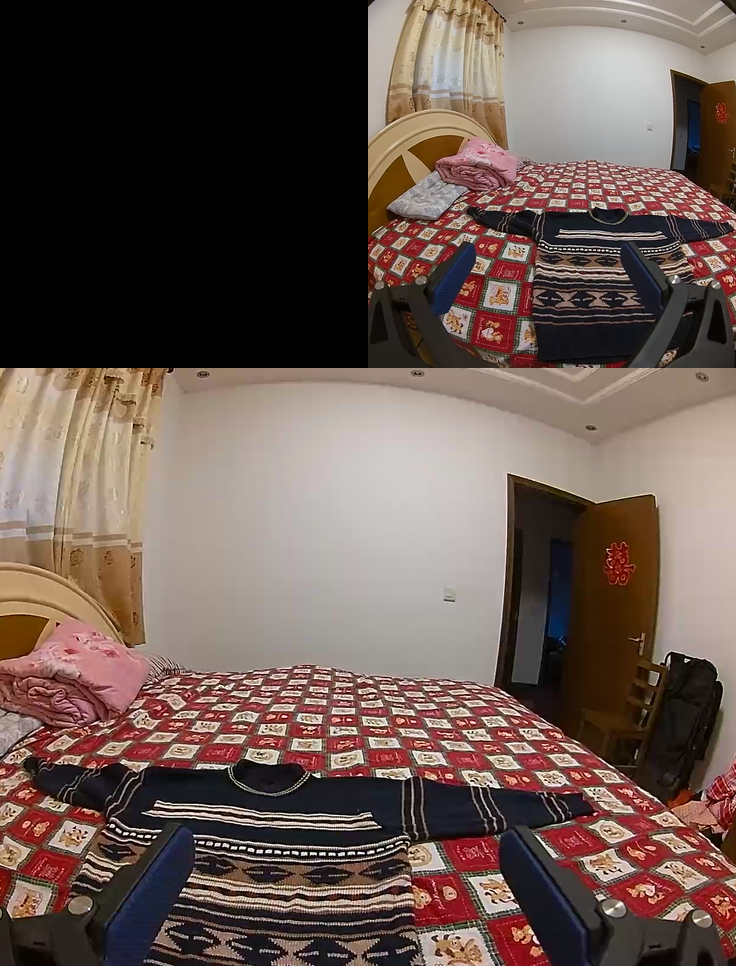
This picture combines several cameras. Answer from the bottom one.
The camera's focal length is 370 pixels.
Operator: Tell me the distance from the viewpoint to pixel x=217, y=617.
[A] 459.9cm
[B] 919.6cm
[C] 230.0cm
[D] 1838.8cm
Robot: C
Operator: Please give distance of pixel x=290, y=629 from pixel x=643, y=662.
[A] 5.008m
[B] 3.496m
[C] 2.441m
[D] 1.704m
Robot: C
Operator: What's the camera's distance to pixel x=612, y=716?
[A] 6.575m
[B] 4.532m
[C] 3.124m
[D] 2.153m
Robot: D
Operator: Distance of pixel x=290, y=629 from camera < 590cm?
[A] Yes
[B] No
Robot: A
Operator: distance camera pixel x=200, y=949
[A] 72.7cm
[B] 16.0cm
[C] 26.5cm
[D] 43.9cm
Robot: C
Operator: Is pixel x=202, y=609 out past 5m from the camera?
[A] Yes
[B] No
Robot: B
